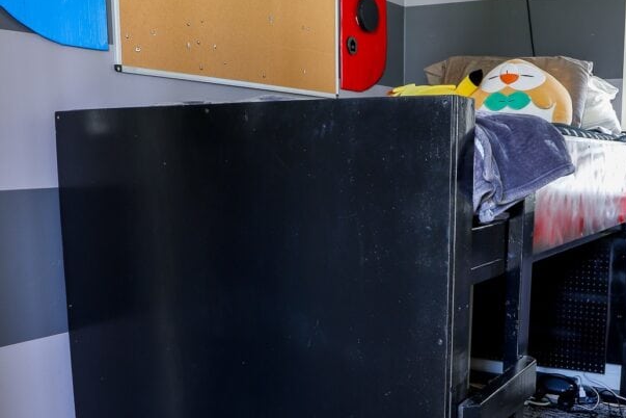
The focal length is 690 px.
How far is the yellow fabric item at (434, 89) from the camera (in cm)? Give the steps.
Endpoints: (393, 88), (477, 88)
Real size ≈ 18.7 cm
Apparent size = 477 - 393 = 84 px
Depth = focal length × real size / apparent size = 690 × 18.7 / 84 = 153.6 cm
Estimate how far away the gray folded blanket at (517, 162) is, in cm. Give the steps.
Endpoints: (486, 113), (486, 223)
Real size ≈ 19.4 cm
Apparent size = 223 - 113 = 110 px
Depth = focal length × real size / apparent size = 690 × 19.4 / 110 = 121.7 cm
